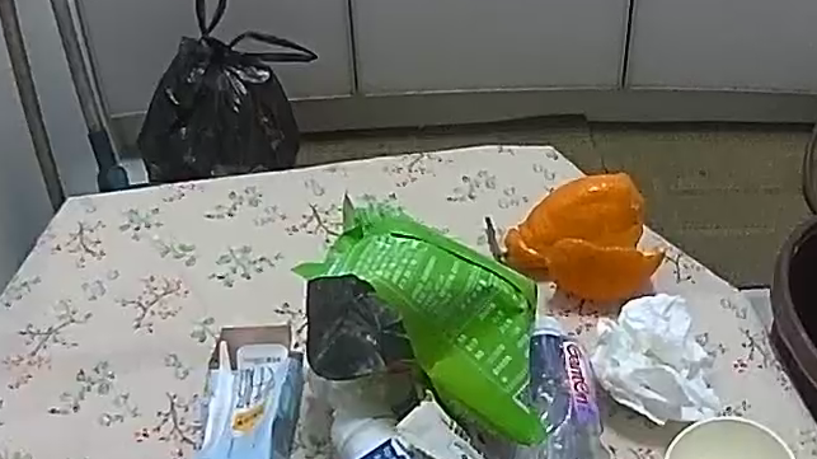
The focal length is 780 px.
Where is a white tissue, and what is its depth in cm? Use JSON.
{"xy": [651, 360], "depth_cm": 46.2}
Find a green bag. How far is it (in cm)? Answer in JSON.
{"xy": [468, 309], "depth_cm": 41.5}
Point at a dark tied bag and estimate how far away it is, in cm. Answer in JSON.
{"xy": [220, 113], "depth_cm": 94.0}
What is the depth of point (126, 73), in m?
1.095
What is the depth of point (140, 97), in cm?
112.3
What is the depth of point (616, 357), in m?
0.462
